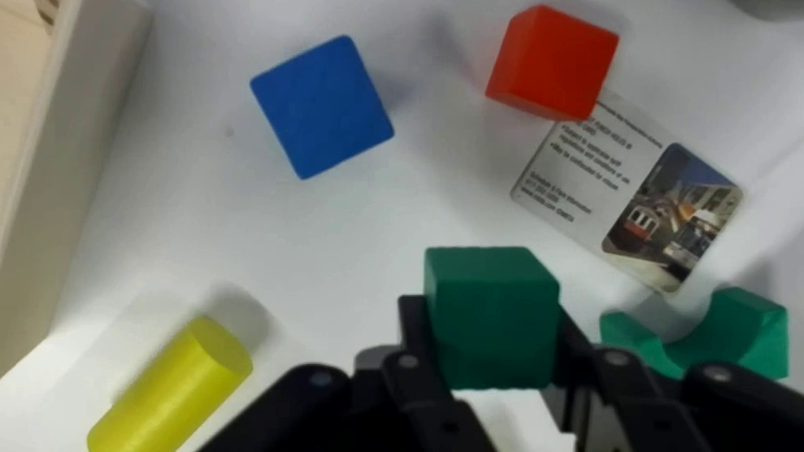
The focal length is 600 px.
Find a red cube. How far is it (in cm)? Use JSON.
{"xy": [553, 63], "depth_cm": 19.3}
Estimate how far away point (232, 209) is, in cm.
22.5
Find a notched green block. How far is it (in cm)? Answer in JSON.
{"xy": [724, 342], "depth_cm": 23.3}
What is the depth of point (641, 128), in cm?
22.9
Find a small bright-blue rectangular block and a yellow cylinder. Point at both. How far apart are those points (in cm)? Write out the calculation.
Small bright-blue rectangular block: at (323, 106), depth: about 16.1 cm
Yellow cylinder: at (169, 402), depth: about 21.3 cm
Difference in the image plane: about 11.0 cm
Depth difference = 21.3 - 16.1 = 5.2 cm
Distance = sqrt(difference in the image plane^2 + depth difference^2) = sqrt(11.0^2 + 5.2^2) = 12.2 cm
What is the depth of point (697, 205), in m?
0.238
